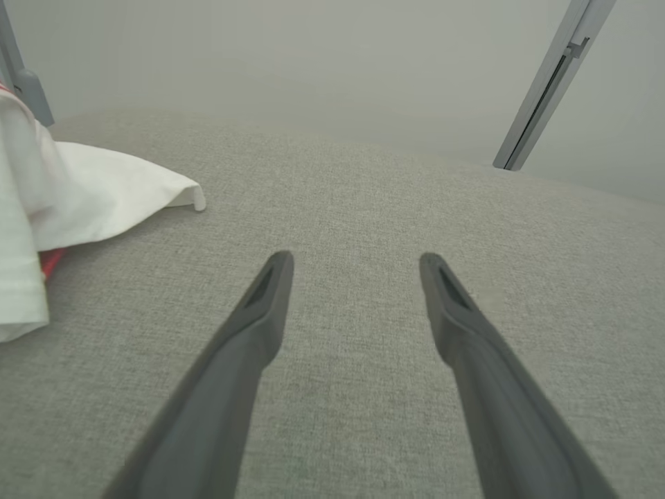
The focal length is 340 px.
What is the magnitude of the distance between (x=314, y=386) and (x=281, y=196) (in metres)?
0.16

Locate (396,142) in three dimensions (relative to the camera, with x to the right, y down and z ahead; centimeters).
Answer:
(13.2, -22.1, 68.8)

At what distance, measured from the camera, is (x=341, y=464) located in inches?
5.72

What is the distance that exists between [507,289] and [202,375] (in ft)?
0.70

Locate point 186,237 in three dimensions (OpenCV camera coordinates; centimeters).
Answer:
(-9.4, -0.8, 23.2)

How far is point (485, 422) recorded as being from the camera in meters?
0.06

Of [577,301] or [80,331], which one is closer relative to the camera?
[80,331]

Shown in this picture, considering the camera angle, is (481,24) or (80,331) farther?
(481,24)

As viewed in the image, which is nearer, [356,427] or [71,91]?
[356,427]

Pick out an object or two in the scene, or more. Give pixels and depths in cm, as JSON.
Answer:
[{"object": "garment", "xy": [1, 214], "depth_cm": 15.5}]

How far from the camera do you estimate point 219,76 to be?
67.4 cm

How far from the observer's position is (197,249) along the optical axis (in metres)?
0.23

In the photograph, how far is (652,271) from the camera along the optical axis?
25.4cm

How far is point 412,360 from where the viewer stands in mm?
181

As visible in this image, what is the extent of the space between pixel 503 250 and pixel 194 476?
25.8 cm

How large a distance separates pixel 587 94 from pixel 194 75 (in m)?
0.75

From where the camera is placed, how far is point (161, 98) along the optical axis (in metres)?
0.73

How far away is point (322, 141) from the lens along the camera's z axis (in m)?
0.38
